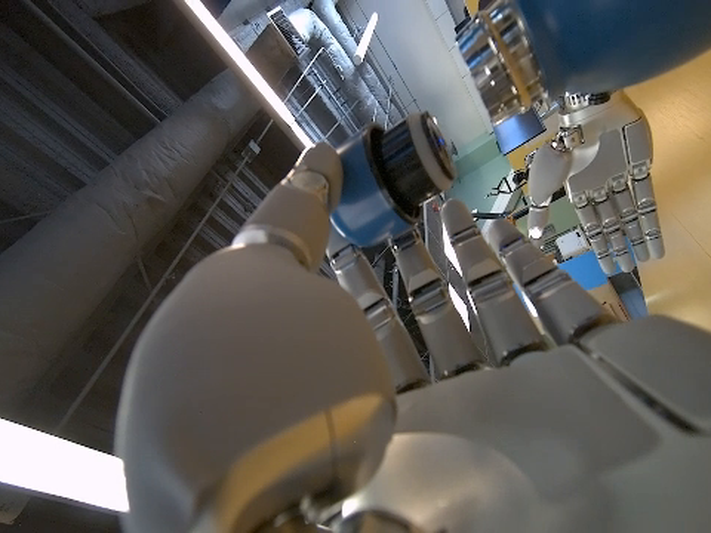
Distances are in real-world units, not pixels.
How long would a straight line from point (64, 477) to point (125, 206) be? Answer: about 4.0 feet
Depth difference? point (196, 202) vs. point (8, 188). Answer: about 3.2 feet
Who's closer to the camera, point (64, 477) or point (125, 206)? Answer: point (64, 477)
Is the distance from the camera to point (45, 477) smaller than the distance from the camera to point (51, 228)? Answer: yes
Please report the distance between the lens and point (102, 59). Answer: about 9.2 feet
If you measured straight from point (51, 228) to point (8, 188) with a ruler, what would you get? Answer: about 3.5 feet
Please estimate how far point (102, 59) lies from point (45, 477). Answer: about 9.5 feet
